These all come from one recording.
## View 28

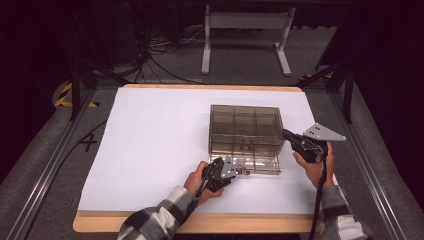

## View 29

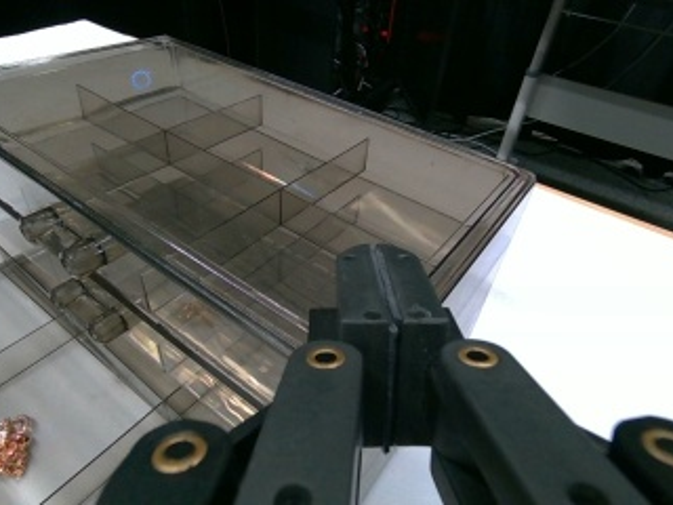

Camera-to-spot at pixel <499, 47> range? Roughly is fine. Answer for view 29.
~1.76 m.
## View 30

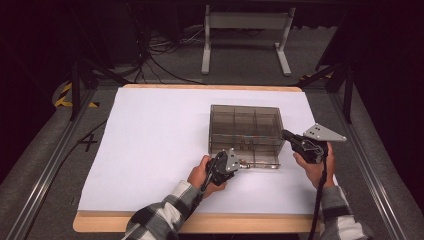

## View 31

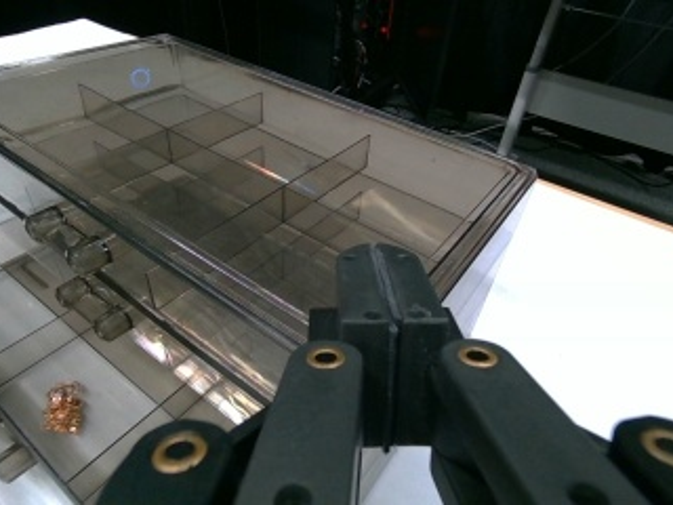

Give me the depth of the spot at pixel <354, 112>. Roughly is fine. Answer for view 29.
~0.22 m.
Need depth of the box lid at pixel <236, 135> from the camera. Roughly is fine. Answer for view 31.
~0.25 m.
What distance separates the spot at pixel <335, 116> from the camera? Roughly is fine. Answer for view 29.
~0.23 m.
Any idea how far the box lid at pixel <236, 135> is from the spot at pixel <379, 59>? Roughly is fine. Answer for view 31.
~1.94 m.
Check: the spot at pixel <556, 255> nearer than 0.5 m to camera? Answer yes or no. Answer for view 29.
Yes.
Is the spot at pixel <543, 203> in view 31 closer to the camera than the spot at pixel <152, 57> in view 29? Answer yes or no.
No.
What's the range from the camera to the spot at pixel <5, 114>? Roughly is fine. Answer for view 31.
~0.21 m.
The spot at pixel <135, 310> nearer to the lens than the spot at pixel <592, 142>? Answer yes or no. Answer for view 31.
Yes.
